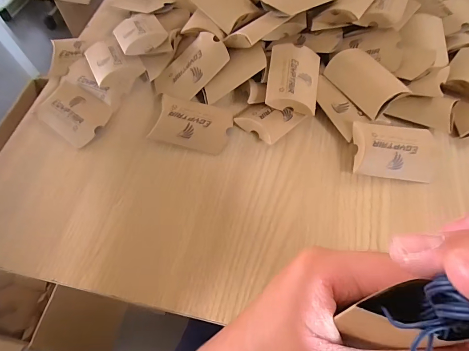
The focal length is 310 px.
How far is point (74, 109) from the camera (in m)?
0.353
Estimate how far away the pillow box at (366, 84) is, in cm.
34.8
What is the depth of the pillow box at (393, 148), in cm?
31.7
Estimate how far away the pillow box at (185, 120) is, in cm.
34.8
